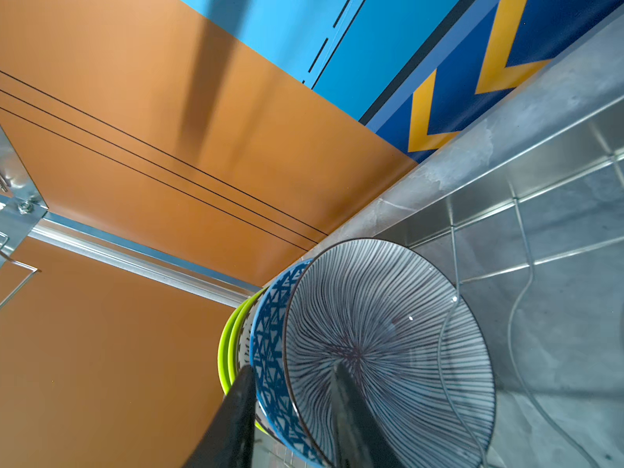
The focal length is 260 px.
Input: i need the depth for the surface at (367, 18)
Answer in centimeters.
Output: 23.1 cm
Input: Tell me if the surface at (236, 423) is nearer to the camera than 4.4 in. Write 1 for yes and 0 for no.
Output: 1
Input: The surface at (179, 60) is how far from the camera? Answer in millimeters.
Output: 274 mm
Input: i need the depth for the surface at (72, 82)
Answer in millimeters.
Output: 306 mm
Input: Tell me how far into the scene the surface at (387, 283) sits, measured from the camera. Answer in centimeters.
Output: 17.2 cm
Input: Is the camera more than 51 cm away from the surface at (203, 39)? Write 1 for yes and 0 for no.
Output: 0
